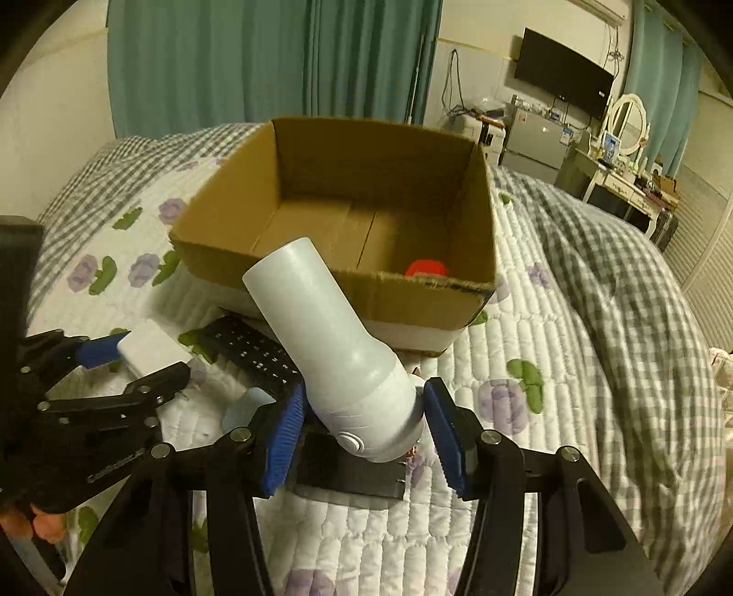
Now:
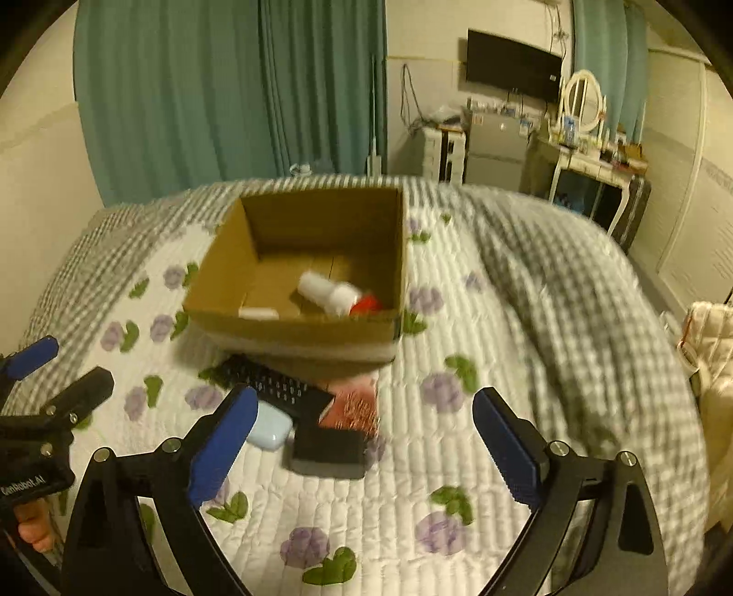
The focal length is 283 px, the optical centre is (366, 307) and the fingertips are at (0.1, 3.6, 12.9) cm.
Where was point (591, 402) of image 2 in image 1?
[658, 437]
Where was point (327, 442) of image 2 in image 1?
[345, 456]
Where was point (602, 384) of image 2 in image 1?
[666, 419]
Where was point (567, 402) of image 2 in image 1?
[632, 434]
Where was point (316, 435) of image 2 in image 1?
[329, 445]
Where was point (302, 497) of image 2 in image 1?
[302, 528]
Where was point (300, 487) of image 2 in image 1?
[301, 514]
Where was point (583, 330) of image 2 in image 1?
[651, 354]
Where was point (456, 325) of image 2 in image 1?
[522, 322]
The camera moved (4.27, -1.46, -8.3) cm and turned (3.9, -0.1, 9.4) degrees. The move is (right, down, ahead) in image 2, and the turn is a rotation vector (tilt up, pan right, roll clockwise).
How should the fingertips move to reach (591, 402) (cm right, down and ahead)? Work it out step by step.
Same point in image 1: (658, 437)
Lens distortion: too large to triangulate
Depth ≈ 19.3 cm
Right of the camera ≈ 21.3 cm
Down from the camera ≈ 9.0 cm
Offset = (right, down, depth) − fingertips = (21.3, 9.0, 19.3) − (0.1, 3.6, 12.9) = (21.2, 5.4, 6.4) cm
Would the fingertips close on that exact spot? no
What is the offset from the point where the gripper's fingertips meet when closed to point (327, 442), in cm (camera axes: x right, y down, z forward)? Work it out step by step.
Same point in image 1: (345, 456)
Lens distortion: too large to triangulate
Depth ≈ 22.8 cm
Right of the camera ≈ -3.4 cm
Down from the camera ≈ 11.9 cm
Offset = (right, down, depth) − fingertips = (-3.4, 11.9, 22.8) − (0.1, 3.6, 12.9) = (-3.5, 8.3, 9.9) cm
Would the fingertips close on that exact spot? no
